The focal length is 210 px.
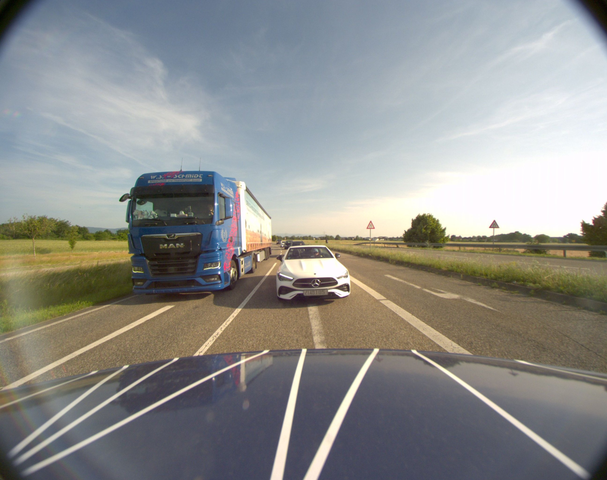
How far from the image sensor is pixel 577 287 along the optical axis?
490 cm

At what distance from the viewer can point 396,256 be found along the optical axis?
1397 centimetres

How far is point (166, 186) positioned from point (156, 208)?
4.84 feet

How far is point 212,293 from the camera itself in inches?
223

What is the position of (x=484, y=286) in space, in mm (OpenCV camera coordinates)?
(5503, 1336, 6509)

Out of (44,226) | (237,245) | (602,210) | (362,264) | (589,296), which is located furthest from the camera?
(44,226)

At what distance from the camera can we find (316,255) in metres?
7.10

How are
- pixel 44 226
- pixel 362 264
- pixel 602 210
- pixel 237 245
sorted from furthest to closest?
pixel 44 226 → pixel 602 210 → pixel 362 264 → pixel 237 245

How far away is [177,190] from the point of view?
18.9ft

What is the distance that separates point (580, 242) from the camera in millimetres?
18291

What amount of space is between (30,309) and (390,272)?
40.9 feet

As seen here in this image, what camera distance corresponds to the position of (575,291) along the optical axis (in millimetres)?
4822

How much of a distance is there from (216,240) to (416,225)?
34359 millimetres

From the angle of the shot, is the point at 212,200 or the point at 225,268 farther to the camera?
the point at 225,268

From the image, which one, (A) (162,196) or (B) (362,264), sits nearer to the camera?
(A) (162,196)

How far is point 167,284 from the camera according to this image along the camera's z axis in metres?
5.52

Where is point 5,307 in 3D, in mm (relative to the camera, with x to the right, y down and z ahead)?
(-9433, 2039, 6726)

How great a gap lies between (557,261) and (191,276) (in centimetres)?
1791

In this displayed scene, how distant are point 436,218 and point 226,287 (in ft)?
114

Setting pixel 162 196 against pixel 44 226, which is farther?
pixel 44 226

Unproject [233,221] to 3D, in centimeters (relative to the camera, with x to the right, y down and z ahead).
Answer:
(-247, -73, 735)

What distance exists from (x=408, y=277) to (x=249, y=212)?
7.51 metres

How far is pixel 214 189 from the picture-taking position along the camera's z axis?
595 centimetres
